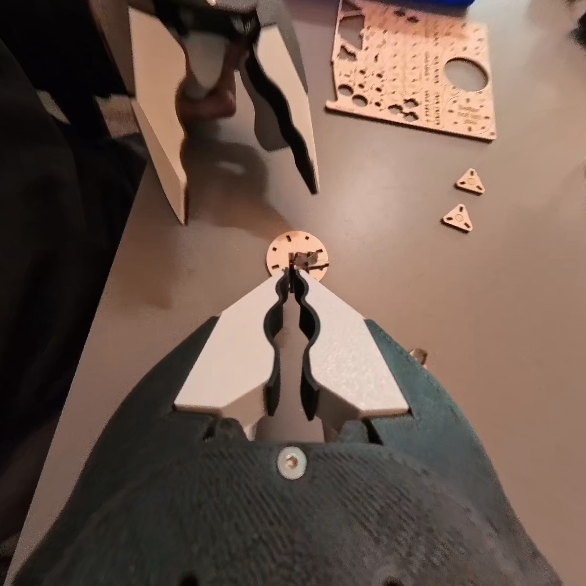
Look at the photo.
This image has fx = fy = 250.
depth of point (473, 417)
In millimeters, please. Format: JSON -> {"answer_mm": 193}
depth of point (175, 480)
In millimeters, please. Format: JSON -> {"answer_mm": 47}
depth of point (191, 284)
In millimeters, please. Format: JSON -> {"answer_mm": 201}
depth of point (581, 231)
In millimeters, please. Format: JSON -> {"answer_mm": 245}
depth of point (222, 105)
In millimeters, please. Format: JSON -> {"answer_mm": 199}
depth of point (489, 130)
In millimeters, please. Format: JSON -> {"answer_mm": 265}
